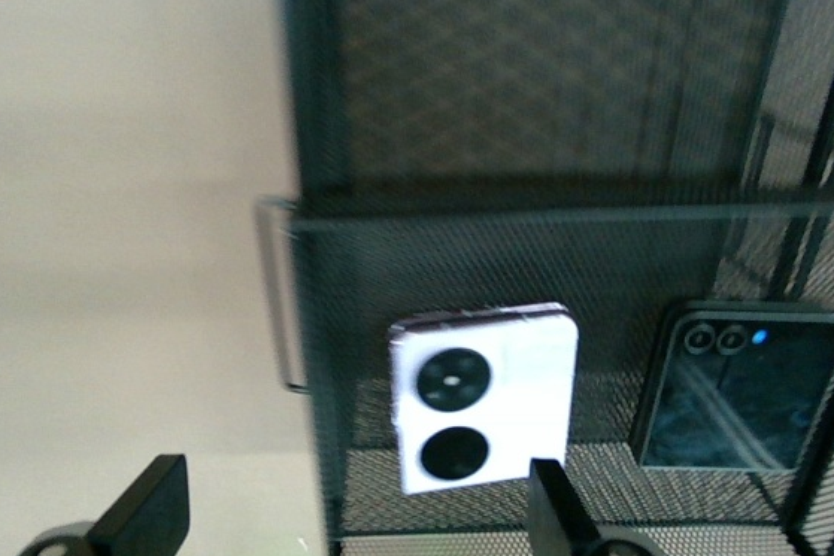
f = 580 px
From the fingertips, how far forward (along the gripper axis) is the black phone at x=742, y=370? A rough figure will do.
around 8 cm
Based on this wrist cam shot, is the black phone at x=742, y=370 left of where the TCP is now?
no
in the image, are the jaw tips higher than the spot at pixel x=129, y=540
yes
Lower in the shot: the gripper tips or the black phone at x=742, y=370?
the gripper tips
